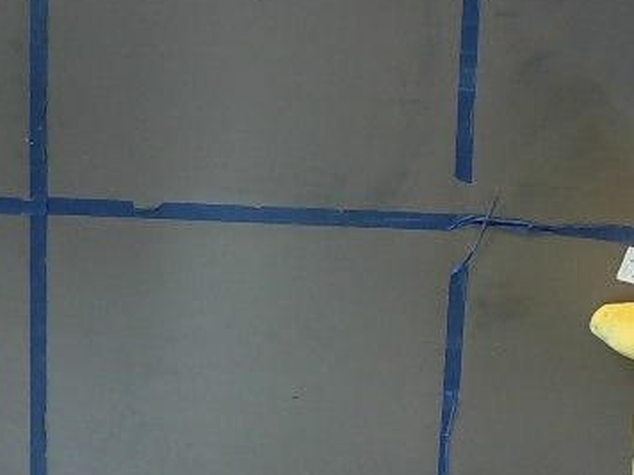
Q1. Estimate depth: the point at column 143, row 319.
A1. 495 millimeters

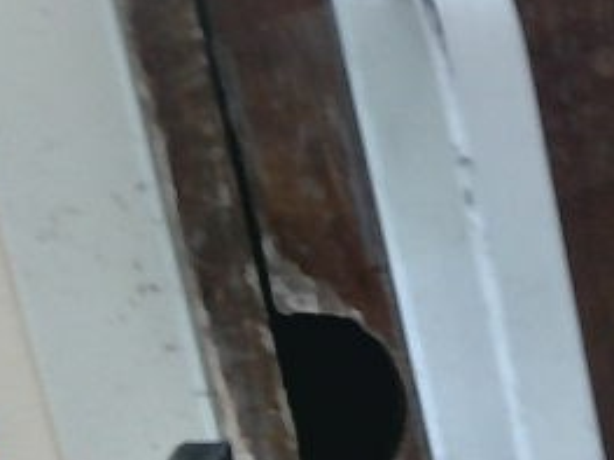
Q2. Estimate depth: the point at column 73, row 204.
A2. 197 millimeters

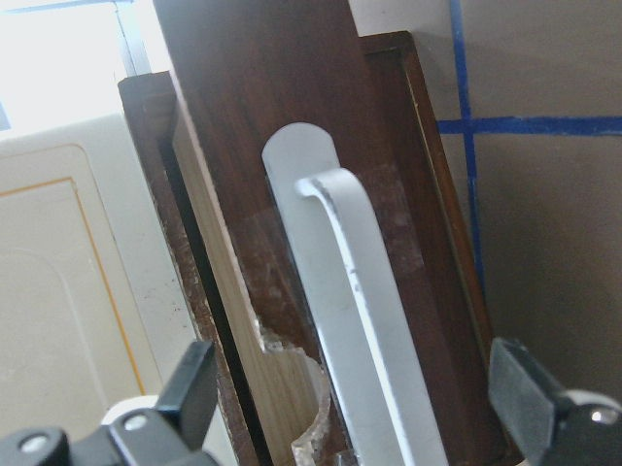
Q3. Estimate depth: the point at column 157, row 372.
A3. 275 millimeters

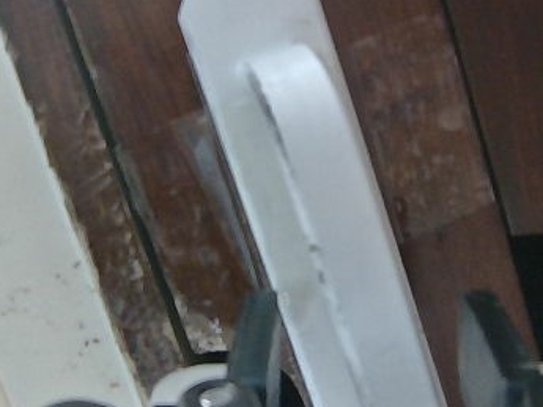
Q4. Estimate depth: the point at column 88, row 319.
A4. 169 millimeters

